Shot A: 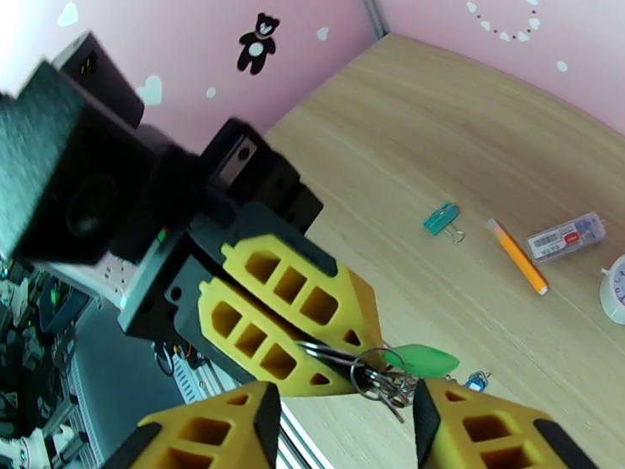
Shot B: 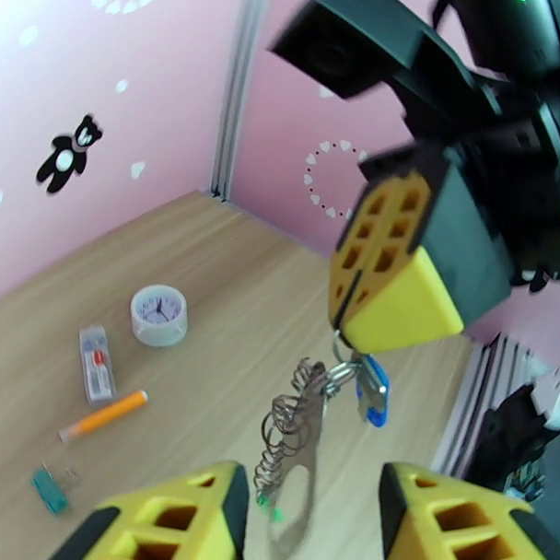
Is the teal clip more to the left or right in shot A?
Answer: right
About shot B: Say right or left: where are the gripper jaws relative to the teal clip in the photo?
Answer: right
